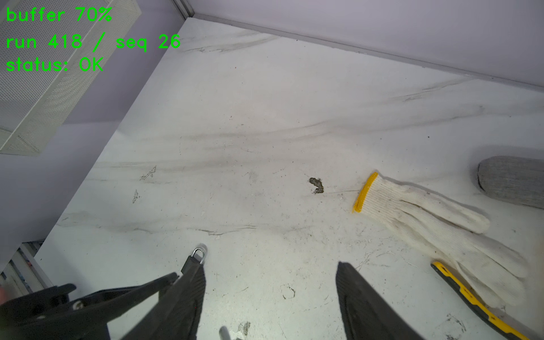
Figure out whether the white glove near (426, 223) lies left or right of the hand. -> right
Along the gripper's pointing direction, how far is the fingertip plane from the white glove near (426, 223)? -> about 143 millimetres
